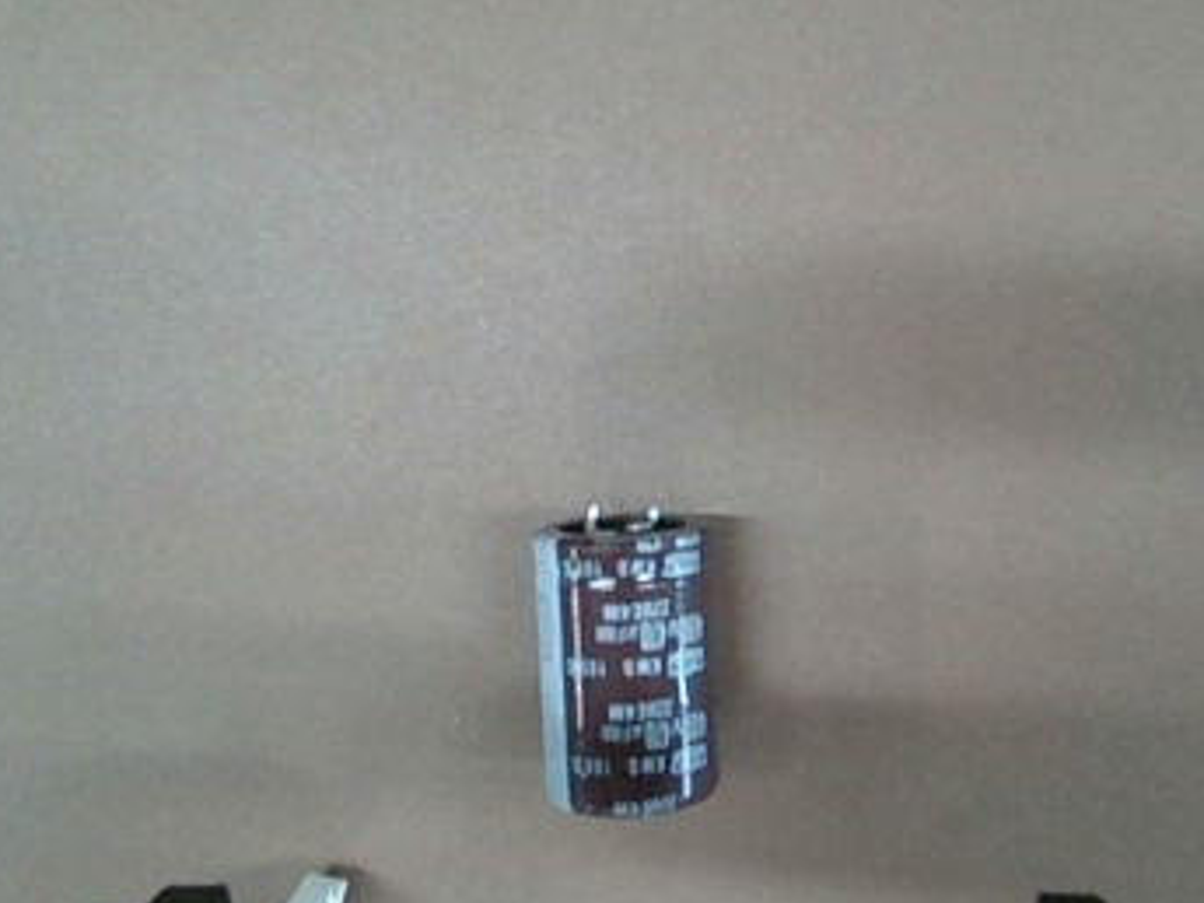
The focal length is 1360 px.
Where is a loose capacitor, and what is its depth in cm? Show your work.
Position in the image: (628, 666)
Endpoints: (540, 666), (708, 659)
Apparent span = √((708 − 540)² + (666 − 659)²) = 168 px
Physical span ≈ 2.7 cm
Depth = focal length × physical span / apparent span = 1360 × 2.7 / 168 = 21.9 cm
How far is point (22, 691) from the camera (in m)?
0.258
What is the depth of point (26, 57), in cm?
24.6
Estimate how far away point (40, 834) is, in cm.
26.0
